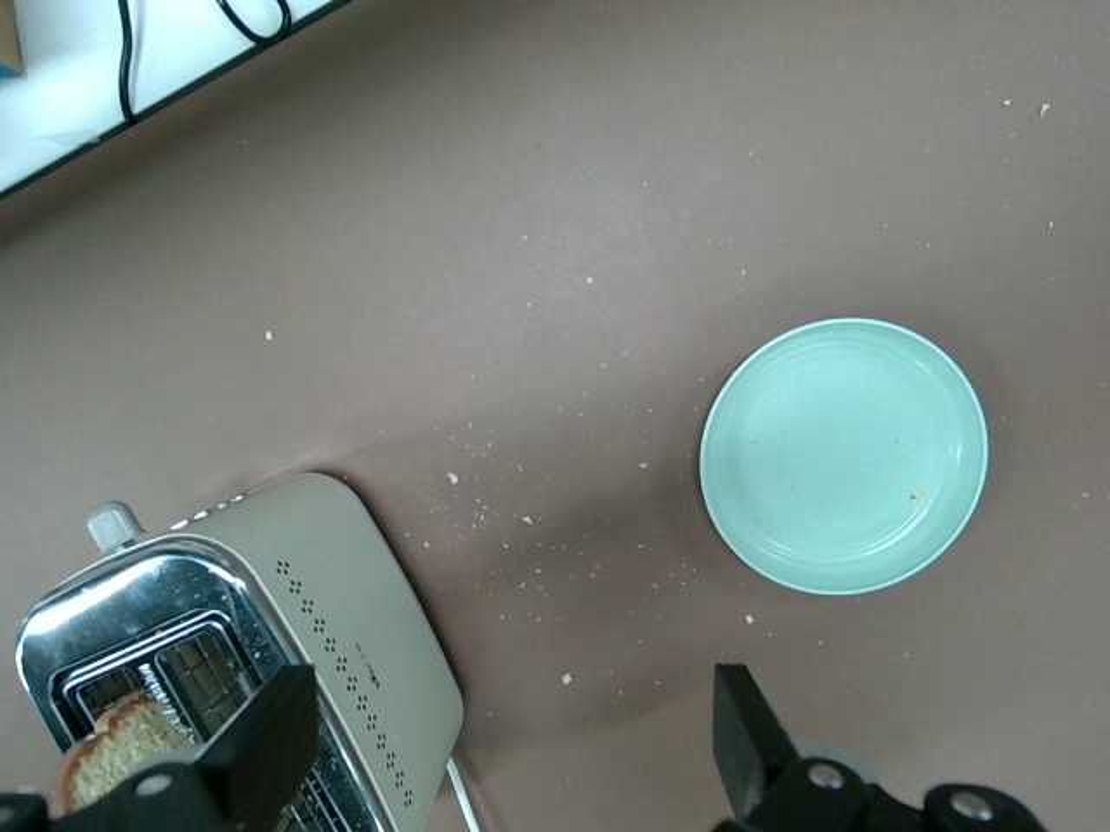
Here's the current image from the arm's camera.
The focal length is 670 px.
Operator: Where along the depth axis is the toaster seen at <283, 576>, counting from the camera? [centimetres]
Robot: The distance from the camera to the toaster seen at <283, 576> is 37.6 centimetres.
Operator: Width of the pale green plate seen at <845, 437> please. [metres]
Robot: From the image, the width of the pale green plate seen at <845, 437> is estimated at 0.199 metres.
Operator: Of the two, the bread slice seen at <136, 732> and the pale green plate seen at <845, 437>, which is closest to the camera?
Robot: Weighing the bread slice seen at <136, 732> against the pale green plate seen at <845, 437> for camera distance, the nearer is the bread slice.
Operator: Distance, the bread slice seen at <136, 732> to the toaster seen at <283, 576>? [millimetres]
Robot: The vector from the bread slice seen at <136, 732> to the toaster seen at <283, 576> has a length of 110 millimetres.
